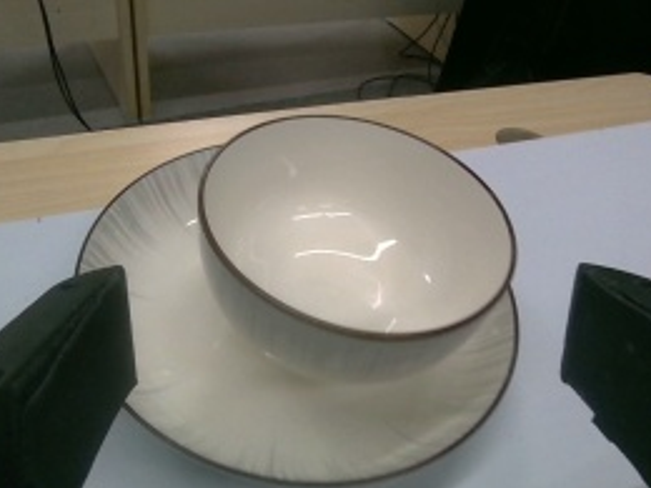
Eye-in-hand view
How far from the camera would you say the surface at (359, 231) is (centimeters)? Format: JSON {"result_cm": 24.1}
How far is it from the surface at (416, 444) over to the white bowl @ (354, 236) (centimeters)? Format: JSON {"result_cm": 9.1}
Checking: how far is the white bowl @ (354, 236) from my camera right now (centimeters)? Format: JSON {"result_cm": 24.1}
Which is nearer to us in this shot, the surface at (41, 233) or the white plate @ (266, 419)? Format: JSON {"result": "white plate @ (266, 419)"}
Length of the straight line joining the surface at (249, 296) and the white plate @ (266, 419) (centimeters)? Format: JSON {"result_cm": 6.6}
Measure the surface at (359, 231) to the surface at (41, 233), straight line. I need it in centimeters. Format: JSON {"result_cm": 15.2}
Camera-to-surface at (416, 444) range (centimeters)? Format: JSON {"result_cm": 19.2}
